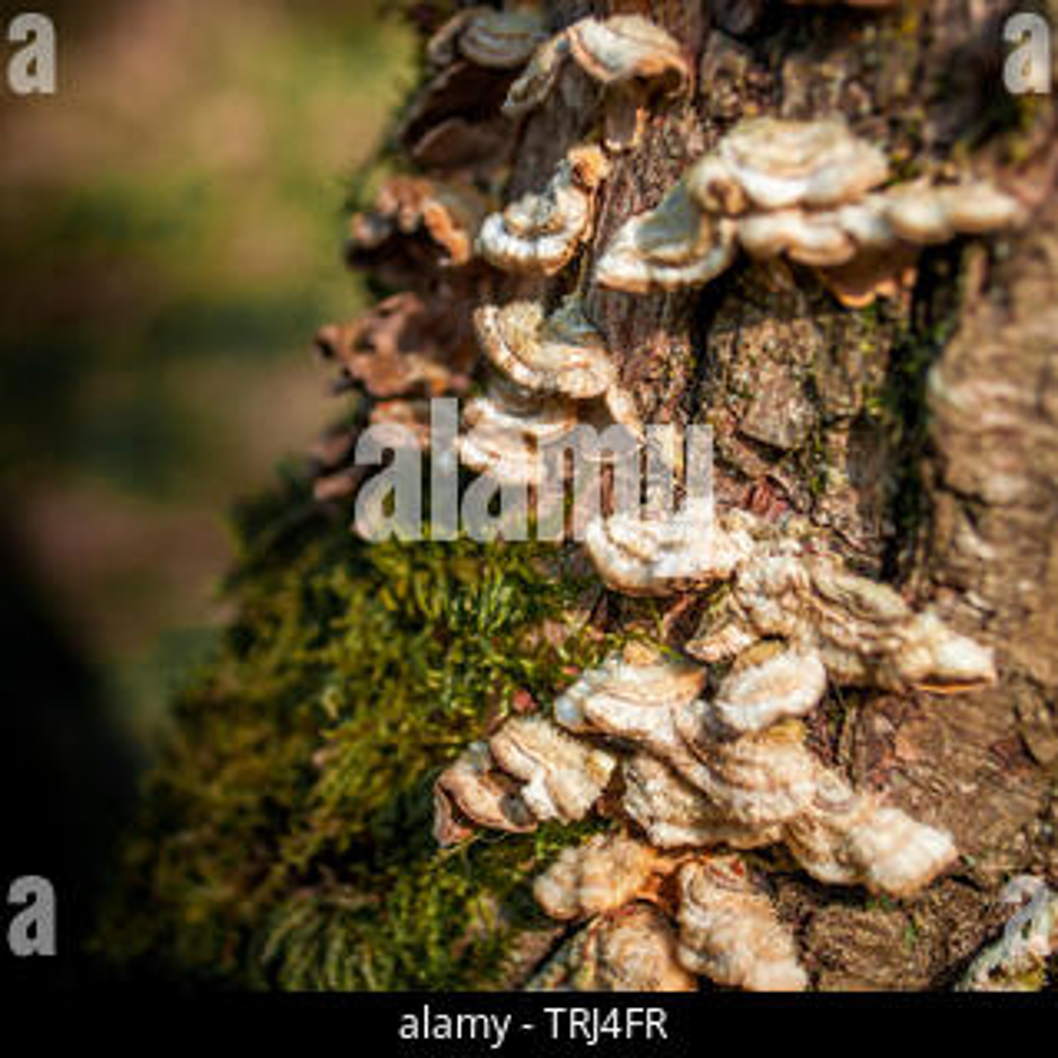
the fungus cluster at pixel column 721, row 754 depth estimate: 17.5 centimetres
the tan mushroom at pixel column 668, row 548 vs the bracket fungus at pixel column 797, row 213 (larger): The bracket fungus
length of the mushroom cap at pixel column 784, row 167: 2.6 centimetres
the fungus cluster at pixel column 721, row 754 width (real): 7.4 centimetres
